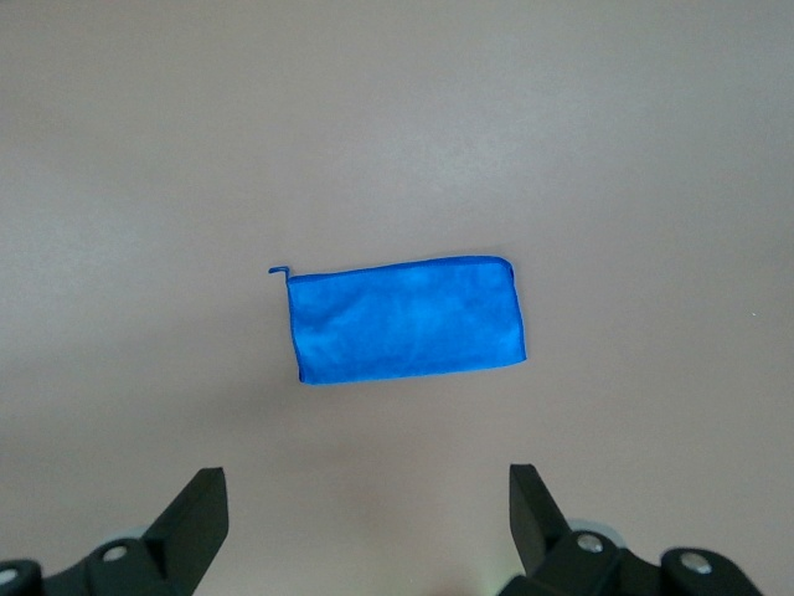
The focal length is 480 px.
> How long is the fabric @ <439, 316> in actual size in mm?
297
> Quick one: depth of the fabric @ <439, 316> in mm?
625
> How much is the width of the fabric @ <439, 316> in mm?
150
